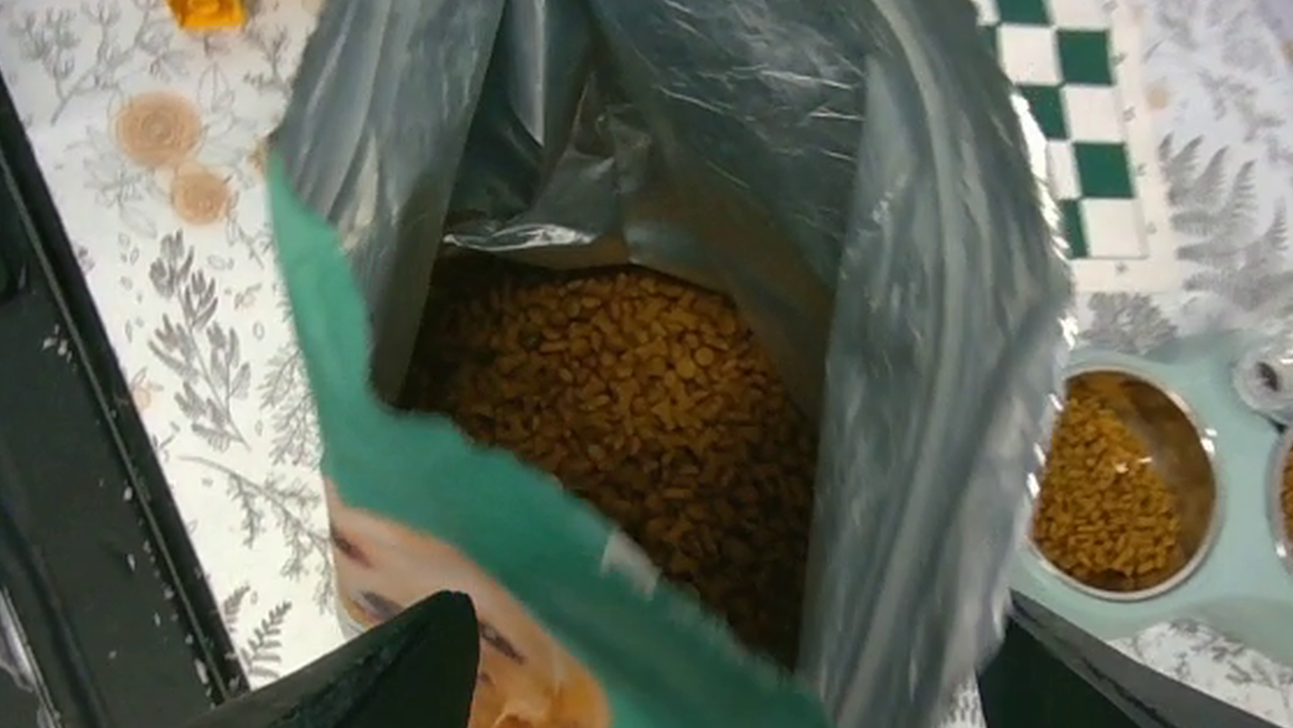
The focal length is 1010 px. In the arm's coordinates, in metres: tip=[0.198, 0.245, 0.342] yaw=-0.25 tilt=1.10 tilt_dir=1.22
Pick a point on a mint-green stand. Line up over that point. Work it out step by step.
Mint-green stand: pixel (1240, 592)
Going straight down, the gripper lands at: (590, 672)
Gap right in the image ≈ 0.317 m
Gap up in the image ≈ 0.039 m
Image right, in the arm's axes = (cos(yaw), sin(yaw)) = (cos(-0.25), sin(-0.25)) = (0.969, -0.247)
Image up, in the arm's axes = (-sin(yaw), cos(yaw)) = (0.247, 0.969)
Move = gap right · image right + gap up · image up = 0.317 · (0.969, -0.247) + 0.039 · (0.247, 0.969) = (0.317, -0.041) m
Goal = tip + move = (0.198, 0.245) + (0.317, -0.041) = (0.515, 0.204) m
Distance to move = √(0.317² + (-0.041)²) = 0.320 m
Lined up before moving (within 0.02 m)? 0.320 ≥ 0.02, so no
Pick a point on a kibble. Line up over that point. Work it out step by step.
Kibble: pixel (1111, 515)
Going straight down, the gripper lands at: (590, 672)
Gap right in the image ≈ 0.263 m
Gap up in the image ≈ 0.079 m
Image right, in the arm's axes = (cos(yaw), sin(yaw)) = (cos(-0.25), sin(-0.25)) = (0.969, -0.247)
Image up, in the arm's axes = (-sin(yaw), cos(yaw)) = (0.247, 0.969)
Move = gap right · image right + gap up · image up = 0.263 · (0.969, -0.247) + 0.079 · (0.247, 0.969) = (0.274, 0.012) m
Goal = tip + move = (0.198, 0.245) + (0.274, 0.012) = (0.472, 0.257) m
Distance to move = √(0.274² + 0.012²) = 0.274 m
Lined up before moving (within 0.02 m)? 0.274 ≥ 0.02, so no
